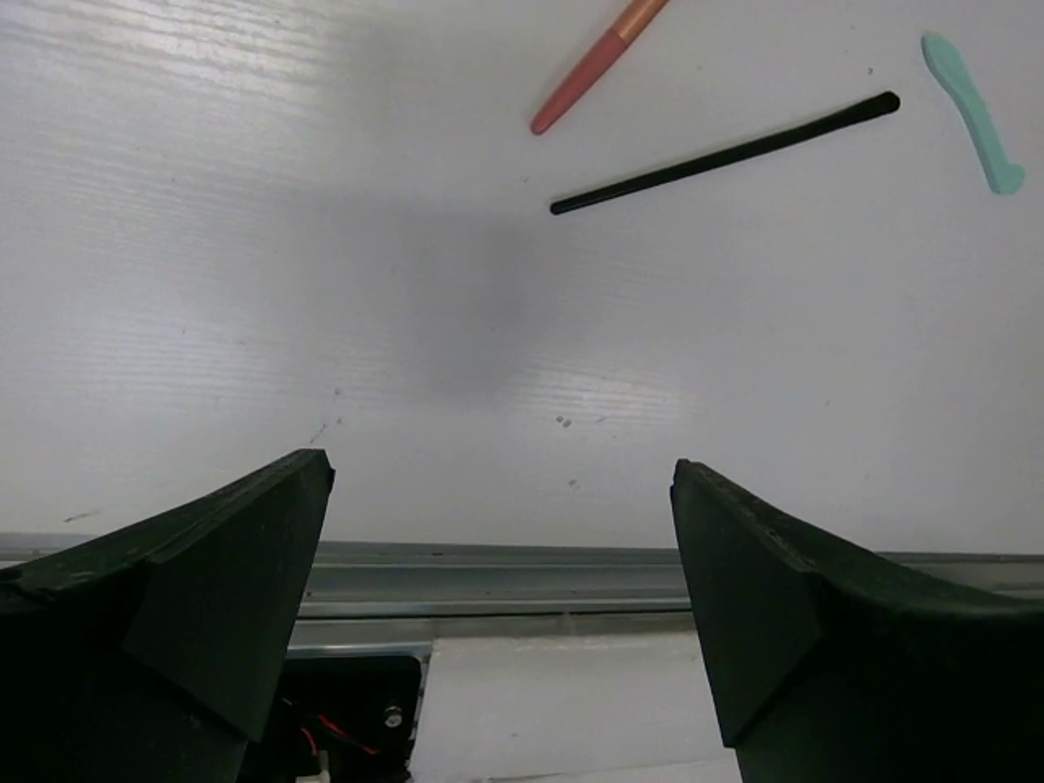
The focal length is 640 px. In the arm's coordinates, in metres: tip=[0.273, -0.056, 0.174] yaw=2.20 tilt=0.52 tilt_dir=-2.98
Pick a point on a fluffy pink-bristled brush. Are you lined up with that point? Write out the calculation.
Fluffy pink-bristled brush: at (614, 41)
Going straight down, the gripper lands at: (422, 289)
Error right in the image ≈ 0.084 m
Error up in the image ≈ 0.102 m
Image right, in the arm's axes = (cos(yaw), sin(yaw)) = (cos(2.20), sin(2.20)) = (-0.589, 0.808)
Image up, in the arm's axes = (-sin(yaw), cos(yaw)) = (-0.808, -0.589)
Move = error right × image right + error up × image up = 0.084 × (-0.589, 0.808) + 0.102 × (-0.808, -0.589) = (-0.132, 0.008) m
Goal = tip + move = (0.273, -0.056) + (-0.132, 0.008) = (0.141, -0.048) m
Distance to move = √((-0.132)² + 0.008²) = 0.132 m
Lined up (within 0.02 m)? 0.132 ≥ 0.02, so no
